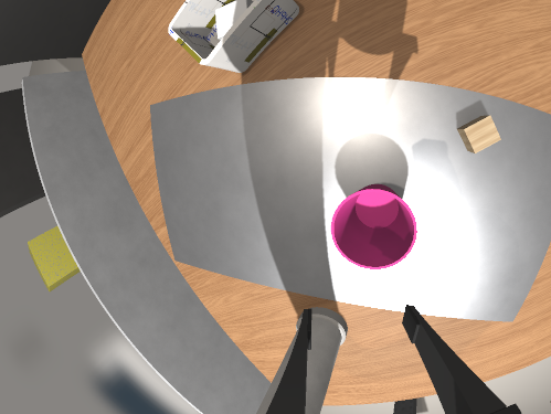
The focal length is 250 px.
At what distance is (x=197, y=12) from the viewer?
0.250m

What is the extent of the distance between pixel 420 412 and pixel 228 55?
2.470m

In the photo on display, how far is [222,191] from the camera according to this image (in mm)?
385

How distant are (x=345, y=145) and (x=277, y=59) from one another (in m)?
0.144

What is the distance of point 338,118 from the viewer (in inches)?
10.93

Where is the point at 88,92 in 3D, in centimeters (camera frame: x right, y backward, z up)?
(-56.5, -54.2, 35.2)

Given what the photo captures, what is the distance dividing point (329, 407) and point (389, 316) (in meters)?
2.133

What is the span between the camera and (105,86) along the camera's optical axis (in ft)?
1.450

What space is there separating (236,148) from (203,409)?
58.7 centimetres

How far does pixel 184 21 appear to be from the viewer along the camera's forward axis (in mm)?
251

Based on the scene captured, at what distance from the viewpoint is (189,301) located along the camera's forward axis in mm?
576

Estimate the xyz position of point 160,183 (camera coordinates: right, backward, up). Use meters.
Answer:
(-0.223, -0.443, 0.047)

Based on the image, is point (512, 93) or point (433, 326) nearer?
point (512, 93)

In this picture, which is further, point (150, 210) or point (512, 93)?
point (150, 210)

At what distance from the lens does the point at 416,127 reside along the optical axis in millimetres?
241

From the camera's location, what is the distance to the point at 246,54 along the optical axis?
0.893 ft

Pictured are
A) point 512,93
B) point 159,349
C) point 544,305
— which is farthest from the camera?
point 159,349
